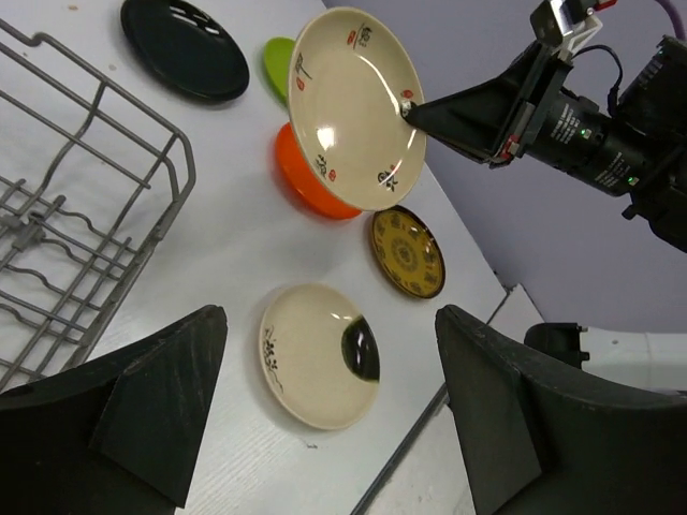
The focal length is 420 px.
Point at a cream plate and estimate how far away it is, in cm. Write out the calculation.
Position in the image: (318, 348)
Edges: (296, 287), (343, 427)
Apparent size = √((343 − 296)² + (427 − 287)²) = 148 px
Real size ≈ 14.8 cm
Depth = focal length × real size ÷ apparent size = 420 × 14.8 ÷ 148 = 42.0 cm
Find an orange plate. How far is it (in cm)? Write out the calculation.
Position in the image: (296, 172)
Edges: (276, 138), (342, 219)
Apparent size = √((342 − 276)² + (219 − 138)²) = 104 px
Real size ≈ 12.9 cm
Depth = focal length × real size ÷ apparent size = 420 × 12.9 ÷ 104 = 52.1 cm
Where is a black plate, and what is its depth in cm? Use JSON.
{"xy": [179, 43], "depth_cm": 48.6}
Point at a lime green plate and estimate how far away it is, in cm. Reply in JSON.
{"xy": [280, 47], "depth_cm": 61.7}
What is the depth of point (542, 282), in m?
0.808
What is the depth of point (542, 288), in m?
0.811
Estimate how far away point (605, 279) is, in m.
0.744
